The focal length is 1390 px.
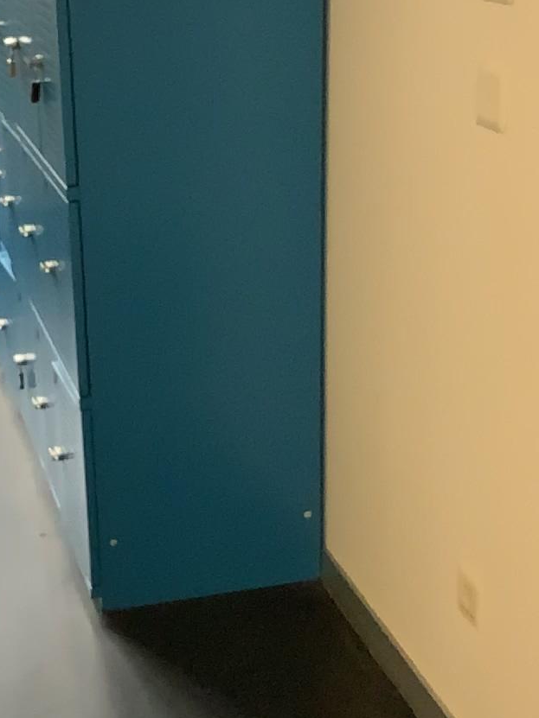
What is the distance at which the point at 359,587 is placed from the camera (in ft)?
9.14

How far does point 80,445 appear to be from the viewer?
2723 millimetres

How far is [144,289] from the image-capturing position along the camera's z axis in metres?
2.63

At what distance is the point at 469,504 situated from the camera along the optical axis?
2.21 m

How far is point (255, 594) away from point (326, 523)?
0.21 meters

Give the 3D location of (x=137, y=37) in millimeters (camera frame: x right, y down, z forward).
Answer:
(-233, -575, 2467)

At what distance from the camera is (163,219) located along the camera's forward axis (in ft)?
8.51

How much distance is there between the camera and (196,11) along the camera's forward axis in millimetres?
2485

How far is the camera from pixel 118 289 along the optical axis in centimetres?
261

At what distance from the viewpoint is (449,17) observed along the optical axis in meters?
2.08

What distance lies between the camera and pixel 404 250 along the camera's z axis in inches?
93.5

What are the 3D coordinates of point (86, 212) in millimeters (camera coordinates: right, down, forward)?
(-335, -270, 2533)

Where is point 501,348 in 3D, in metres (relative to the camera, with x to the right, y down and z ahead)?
(0.33, -0.02, 2.02)
